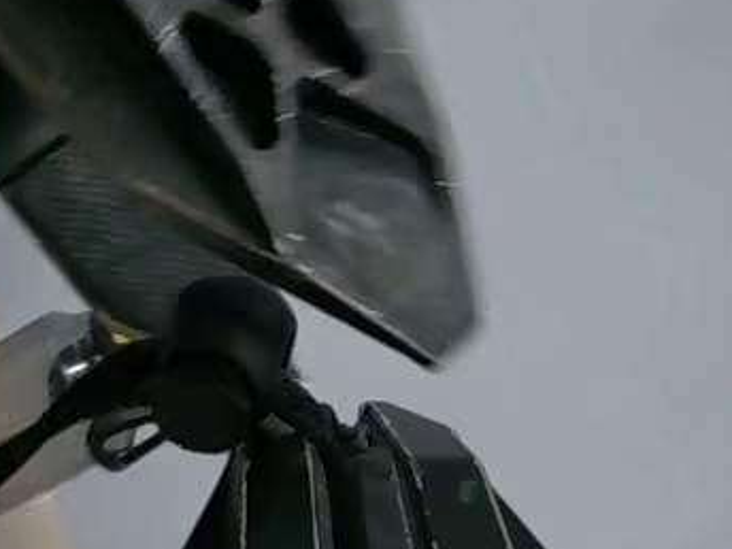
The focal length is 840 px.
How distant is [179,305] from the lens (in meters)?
0.078

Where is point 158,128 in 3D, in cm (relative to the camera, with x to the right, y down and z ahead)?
(-1.7, -1.2, 6.8)

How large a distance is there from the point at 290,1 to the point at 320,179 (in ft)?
0.050

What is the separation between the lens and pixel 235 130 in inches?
2.73

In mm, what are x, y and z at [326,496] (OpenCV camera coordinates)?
(-4, 21, 77)

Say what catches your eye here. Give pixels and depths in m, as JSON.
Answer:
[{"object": "round toggle", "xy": [213, 362], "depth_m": 0.076}]

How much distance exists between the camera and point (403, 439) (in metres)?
0.080

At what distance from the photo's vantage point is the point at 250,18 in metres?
0.069

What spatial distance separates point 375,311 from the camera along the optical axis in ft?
0.270

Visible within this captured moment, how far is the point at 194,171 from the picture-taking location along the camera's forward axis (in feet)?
0.232

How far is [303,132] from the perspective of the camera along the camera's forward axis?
7.3 cm

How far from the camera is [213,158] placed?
0.070 m
